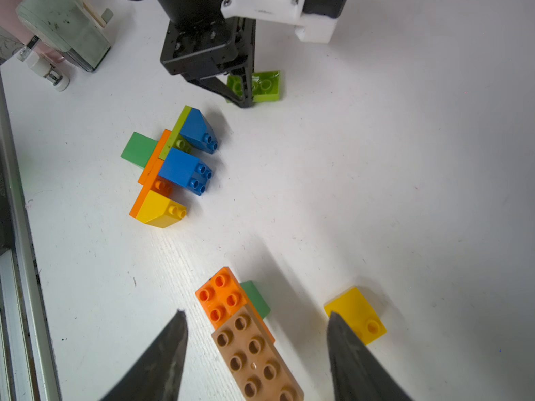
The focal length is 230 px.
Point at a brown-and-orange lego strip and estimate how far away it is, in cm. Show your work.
Pixel: (254, 356)
Endpoints: (222, 356), (269, 330)
Apparent span = √((269 - 222)² + (356 - 330)²) = 54 px
Actual span ≈ 3.7 cm
Distance from the camera = focal length × actual span / apparent span = 230 × 3.7 / 54 = 15.8 cm
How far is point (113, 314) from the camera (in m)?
0.25
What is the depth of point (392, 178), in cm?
21.7
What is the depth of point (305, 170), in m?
0.24
